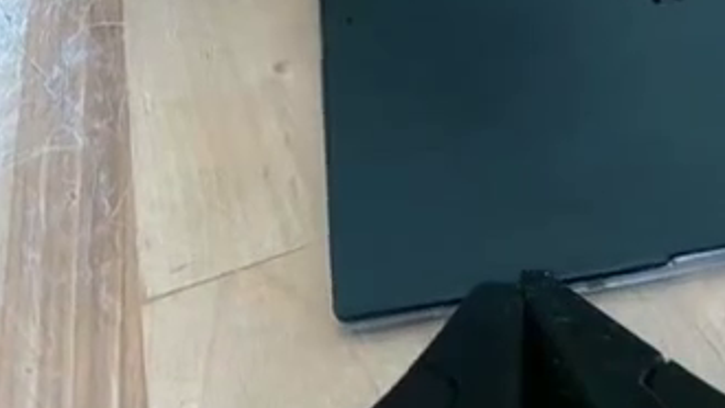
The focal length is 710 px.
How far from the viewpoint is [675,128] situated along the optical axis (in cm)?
11.8

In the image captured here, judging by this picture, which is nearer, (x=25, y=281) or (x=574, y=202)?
(x=574, y=202)

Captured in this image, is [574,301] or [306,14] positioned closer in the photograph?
[574,301]

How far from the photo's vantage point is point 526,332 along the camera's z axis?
0.086 m

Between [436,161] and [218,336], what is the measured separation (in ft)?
0.160

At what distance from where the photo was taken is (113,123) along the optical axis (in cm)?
15.5

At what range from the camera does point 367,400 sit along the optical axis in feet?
0.378

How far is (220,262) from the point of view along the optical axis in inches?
5.29

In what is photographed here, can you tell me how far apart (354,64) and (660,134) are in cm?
6.0

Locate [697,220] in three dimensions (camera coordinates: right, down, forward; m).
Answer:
(0.054, 0.003, 0.109)

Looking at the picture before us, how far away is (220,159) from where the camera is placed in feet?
0.477

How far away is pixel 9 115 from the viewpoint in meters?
0.162

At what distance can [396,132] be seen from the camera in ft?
0.432

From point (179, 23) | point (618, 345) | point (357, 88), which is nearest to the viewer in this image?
point (618, 345)

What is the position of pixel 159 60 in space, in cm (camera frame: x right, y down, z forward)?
(-4.4, -3.2, 16.1)

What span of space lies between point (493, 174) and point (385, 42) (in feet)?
0.127

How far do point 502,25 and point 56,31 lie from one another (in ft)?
0.340

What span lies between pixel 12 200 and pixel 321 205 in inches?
2.53

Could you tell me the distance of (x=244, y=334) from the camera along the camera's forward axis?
12.7cm

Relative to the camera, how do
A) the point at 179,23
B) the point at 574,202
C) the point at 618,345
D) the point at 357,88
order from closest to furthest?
the point at 618,345 → the point at 574,202 → the point at 357,88 → the point at 179,23

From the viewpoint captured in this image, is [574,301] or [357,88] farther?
[357,88]

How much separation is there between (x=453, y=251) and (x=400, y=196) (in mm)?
14

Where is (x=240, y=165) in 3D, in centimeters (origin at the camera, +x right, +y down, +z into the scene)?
(-2.3, -0.8, 14.4)
